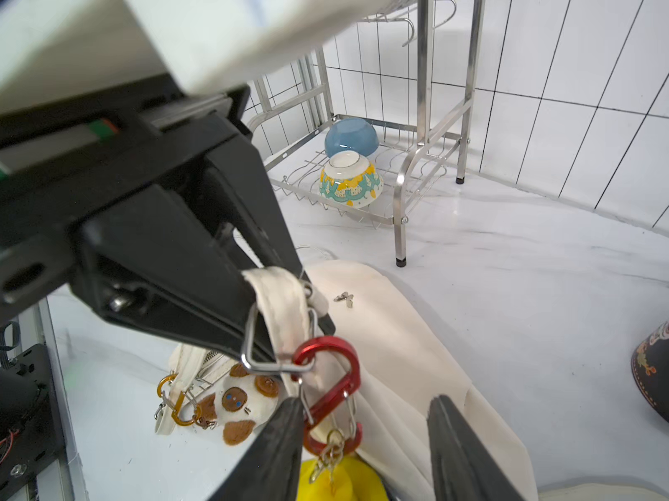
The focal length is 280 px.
The red clip is located 1.0 in from the end effector's fingertips.
